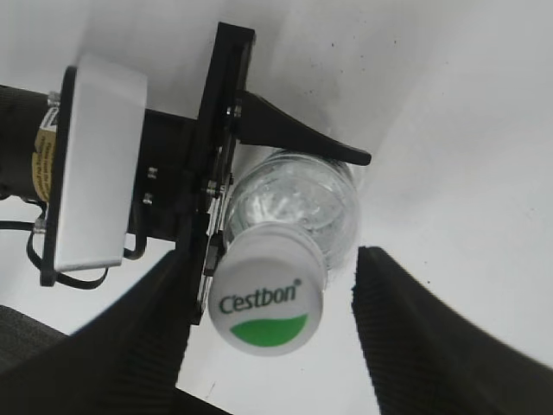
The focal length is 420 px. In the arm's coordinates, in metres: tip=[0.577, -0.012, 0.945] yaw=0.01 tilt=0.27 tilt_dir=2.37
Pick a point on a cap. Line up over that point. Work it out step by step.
Cap: pixel (266, 296)
Going straight down, the gripper lands at: (274, 280)
Error right in the image: about -0.001 m
Error up in the image: about -0.001 m
Image right, in the arm's axes = (cos(yaw), sin(yaw)) = (cos(0.01), sin(0.01)) = (1.000, 0.010)
Image up, in the arm's axes = (-sin(yaw), cos(yaw)) = (-0.010, 1.000)
Move = error right * image right + error up * image up = -0.001 * (1.000, 0.010) + (-0.001) * (-0.010, 1.000) = (-0.001, -0.001) m
Target = tip + move = (0.577, -0.012) + (-0.001, -0.001) = (0.576, -0.013) m
Distance to move = sqrt((-0.001)^2 + (-0.001)^2) = 0.001 m
Lined up before the move (within 0.02 m)? 0.001 < 0.02, so yes
